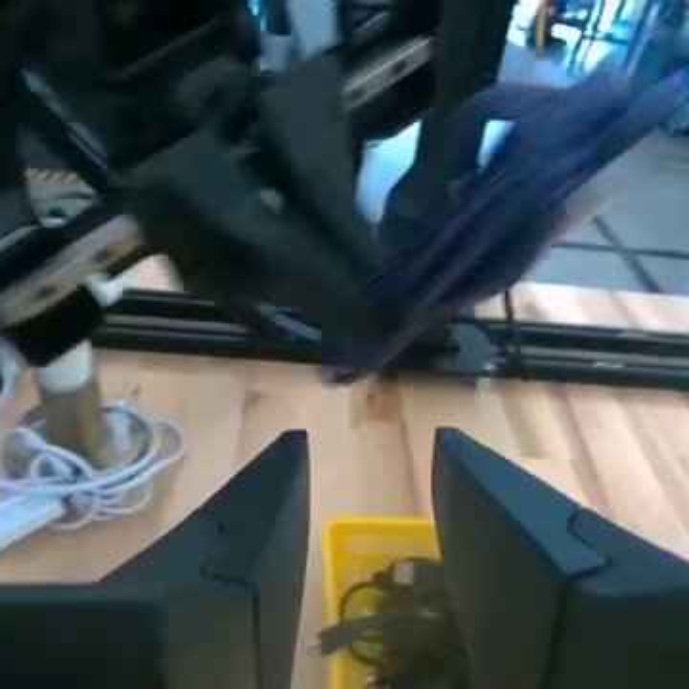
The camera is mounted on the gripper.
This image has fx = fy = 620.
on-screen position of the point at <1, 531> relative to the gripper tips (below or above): Below
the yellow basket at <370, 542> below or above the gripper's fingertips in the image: Below
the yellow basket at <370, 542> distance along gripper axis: 21.4 centimeters
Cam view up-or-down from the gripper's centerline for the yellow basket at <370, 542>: Down
